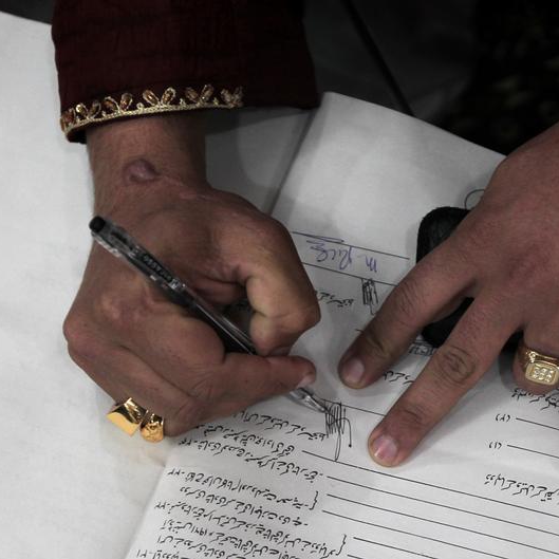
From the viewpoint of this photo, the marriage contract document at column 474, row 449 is 57.5 centimetres away.
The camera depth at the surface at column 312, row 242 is 60.9 centimetres.
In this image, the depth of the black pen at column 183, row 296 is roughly 52.2 centimetres.
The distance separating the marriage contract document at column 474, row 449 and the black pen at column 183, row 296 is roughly 15.2 centimetres.
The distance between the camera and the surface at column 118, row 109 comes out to 57.9 centimetres.
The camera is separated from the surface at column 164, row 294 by 52.3 centimetres.
